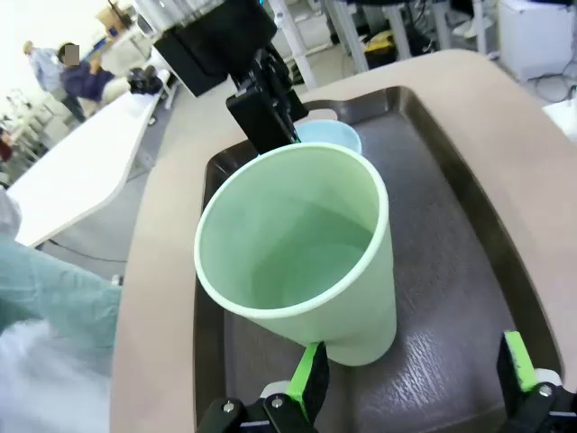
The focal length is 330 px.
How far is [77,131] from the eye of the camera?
102.7 cm

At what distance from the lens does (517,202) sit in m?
0.26

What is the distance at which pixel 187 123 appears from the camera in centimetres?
268.4

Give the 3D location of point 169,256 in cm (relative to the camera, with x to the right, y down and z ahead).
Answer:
(-14.3, 4.2, 37.4)

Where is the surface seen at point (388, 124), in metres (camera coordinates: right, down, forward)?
(0.122, -0.119, 0.374)

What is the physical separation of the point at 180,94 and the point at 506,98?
341.7cm

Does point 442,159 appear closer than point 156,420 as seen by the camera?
No

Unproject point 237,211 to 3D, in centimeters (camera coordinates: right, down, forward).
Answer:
(-2.1, -0.4, 13.3)

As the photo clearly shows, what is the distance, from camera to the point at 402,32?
5.284 feet

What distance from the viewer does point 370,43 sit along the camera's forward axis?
1853 mm

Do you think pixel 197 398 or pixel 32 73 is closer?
pixel 197 398

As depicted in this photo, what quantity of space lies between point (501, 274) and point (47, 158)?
1.45 m

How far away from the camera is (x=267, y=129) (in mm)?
230

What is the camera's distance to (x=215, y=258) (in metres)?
0.12

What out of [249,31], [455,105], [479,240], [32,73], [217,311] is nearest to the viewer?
[249,31]

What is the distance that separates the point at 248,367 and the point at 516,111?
42.0cm

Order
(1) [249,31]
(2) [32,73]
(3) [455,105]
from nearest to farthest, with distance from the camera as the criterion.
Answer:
1. (1) [249,31]
2. (3) [455,105]
3. (2) [32,73]

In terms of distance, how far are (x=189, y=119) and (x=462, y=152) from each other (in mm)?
2755

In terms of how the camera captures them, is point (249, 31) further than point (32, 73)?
No

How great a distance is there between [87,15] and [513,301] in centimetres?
473.4

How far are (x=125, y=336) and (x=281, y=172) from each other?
0.994 ft

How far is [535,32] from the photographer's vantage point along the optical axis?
1286 mm

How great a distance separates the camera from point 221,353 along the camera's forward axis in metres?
0.27
